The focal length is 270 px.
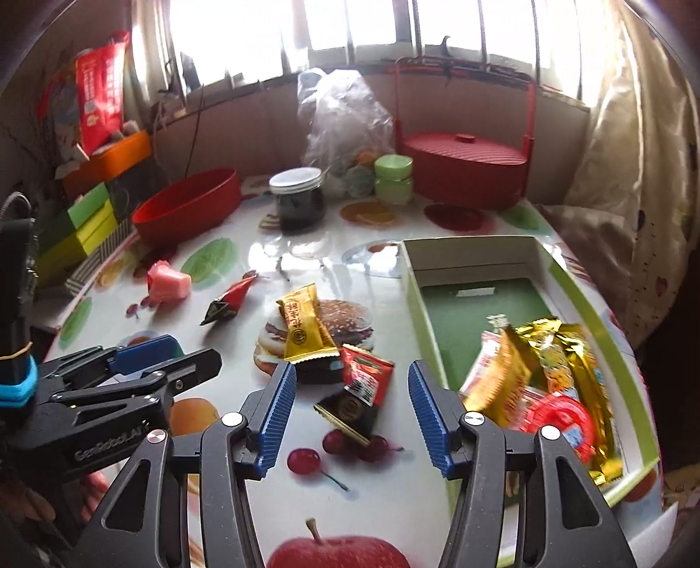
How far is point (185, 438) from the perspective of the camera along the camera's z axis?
68 mm

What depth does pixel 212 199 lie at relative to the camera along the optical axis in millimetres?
355

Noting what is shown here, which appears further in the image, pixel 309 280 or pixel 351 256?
pixel 351 256

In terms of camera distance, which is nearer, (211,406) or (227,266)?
(211,406)

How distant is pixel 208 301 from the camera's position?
251 mm

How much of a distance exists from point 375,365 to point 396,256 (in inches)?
5.35

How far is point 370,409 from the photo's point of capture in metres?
0.14

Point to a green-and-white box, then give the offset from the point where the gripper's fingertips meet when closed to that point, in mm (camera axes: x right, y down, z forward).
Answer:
(416,297), offset (46, -36, 57)

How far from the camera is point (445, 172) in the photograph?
0.33 m

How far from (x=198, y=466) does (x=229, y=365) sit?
14.3 centimetres

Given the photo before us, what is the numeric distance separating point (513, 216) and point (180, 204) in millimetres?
622

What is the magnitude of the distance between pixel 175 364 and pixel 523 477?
0.17m

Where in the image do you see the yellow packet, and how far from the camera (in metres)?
(304, 323), 0.196 metres

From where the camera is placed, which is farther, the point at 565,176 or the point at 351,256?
the point at 565,176

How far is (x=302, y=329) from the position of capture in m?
0.19

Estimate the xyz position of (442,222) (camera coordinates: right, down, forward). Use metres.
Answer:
(0.118, -0.094, 0.316)

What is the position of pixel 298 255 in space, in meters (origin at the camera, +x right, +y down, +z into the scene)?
(-0.056, -0.045, 0.290)

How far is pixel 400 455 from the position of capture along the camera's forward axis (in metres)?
0.14

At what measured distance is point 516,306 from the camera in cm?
20.6
